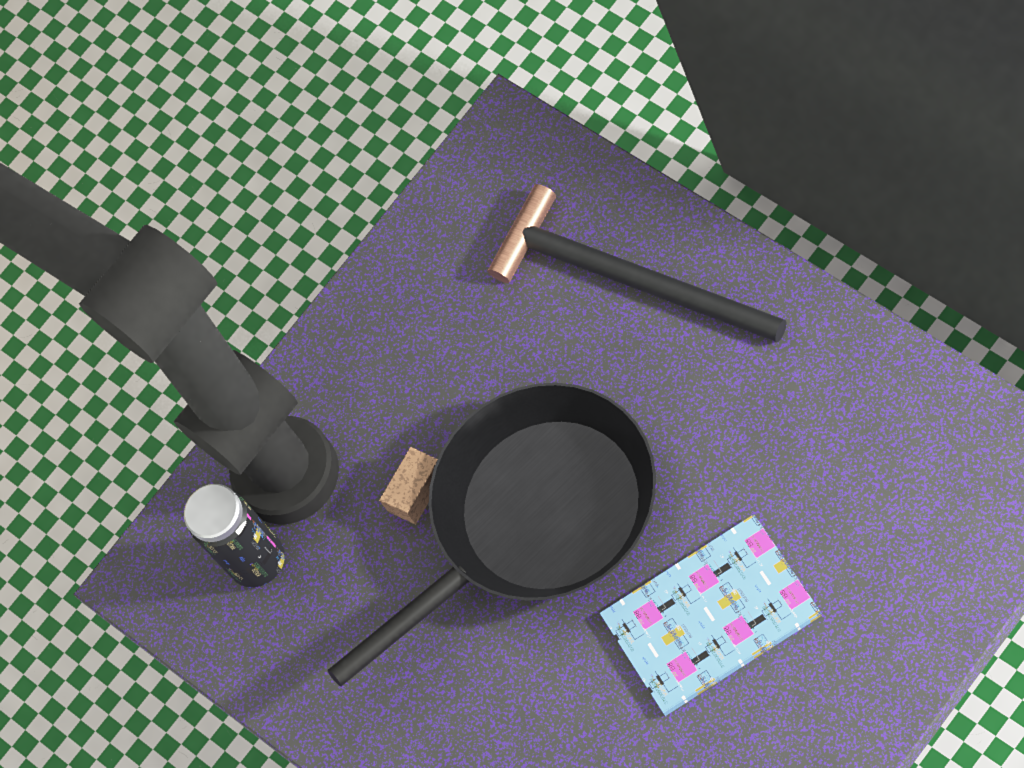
The depth of the pan near 530,503 is 312 cm.
Measured from the camera, pixel 629,541 is 305 cm away.
A straight line from the book near 710,614 to the jar near 234,535 would be 49 cm long.
